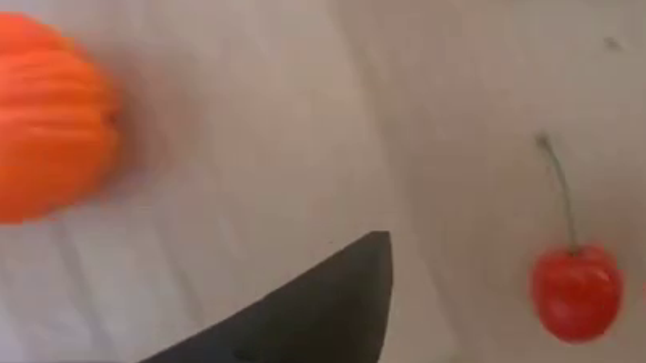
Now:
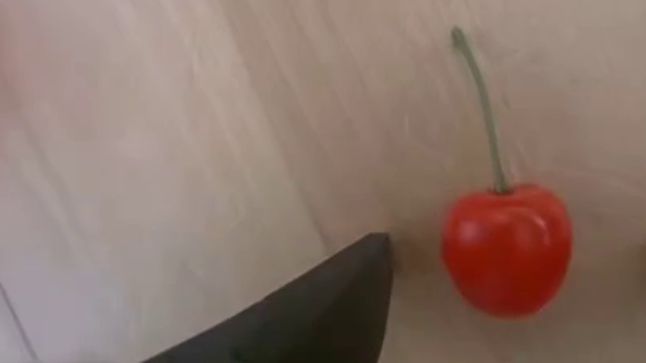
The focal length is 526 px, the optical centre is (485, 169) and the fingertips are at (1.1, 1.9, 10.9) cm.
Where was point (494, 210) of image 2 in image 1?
[569, 267]
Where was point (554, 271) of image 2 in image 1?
[611, 311]
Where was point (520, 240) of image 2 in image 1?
[588, 290]
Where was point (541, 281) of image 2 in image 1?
[601, 319]
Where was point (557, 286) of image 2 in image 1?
[611, 321]
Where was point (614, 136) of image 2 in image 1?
out of view
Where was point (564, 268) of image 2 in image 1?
[617, 308]
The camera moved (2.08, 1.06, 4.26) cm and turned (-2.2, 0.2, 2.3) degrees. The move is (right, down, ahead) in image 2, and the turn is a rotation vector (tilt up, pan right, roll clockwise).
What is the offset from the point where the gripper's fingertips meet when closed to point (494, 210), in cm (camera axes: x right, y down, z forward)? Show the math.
In image 1: (569, 267)
Lens distortion: small
With the camera's turn undone = (569, 267) rotated by (2.2, -0.2, -2.3) degrees = (570, 243)
Shift in x = 570 - 494 = 76 px
Pixels from centre = 570 - 485 = 85 px
Depth = (focal length * move right - pixels from centre * move ahead) / shift = (526 * 2.08 - 85 * 4.26) / 76 = (1094.08 - 362.1) / 76 = 731.98 / 76 = 9.6 cm
Right of the camera = (x - centre x) * depth / focal length = (494 - 485) * 9.6 / 526 = 0.2 cm
Down from the camera = (y - centre y) * depth / focal length = (210 - 169) * 9.6 / 526 = 0.7 cm
Offset = (right, down, depth) - fingertips = (0.2, 0.7, 9.6) - (1.1, 1.9, 10.9) = (-0.9, -1.2, -1.3) cm
Would closing now pinch that exact spot? maybe
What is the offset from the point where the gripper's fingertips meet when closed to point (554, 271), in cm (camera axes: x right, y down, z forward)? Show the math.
In image 1: (611, 311)
Lens distortion: small
With the camera's turn undone = (611, 311) rotated by (2.2, -0.2, -2.3) degrees = (613, 284)
Shift in x = 613 - 554 = 59 px
Pixels from centre = 613 - 485 = 128 px
Depth = (focal length * move right - pixels from centre * move ahead) / shift = (526 * 2.08 - 128 * 4.26) / 59 = (1094.08 - 545.28) / 59 = 548.8 / 59 = 9.3 cm
Right of the camera = (x - centre x) * depth / focal length = (554 - 485) * 9.3 / 526 = 1.2 cm
Down from the camera = (y - centre y) * depth / focal length = (271 - 169) * 9.3 / 526 = 1.8 cm
Offset = (right, down, depth) - fingertips = (1.2, 1.8, 9.3) - (1.1, 1.9, 10.9) = (0.1, -0.1, -1.6) cm
Would closing now pinch that exact spot? yes
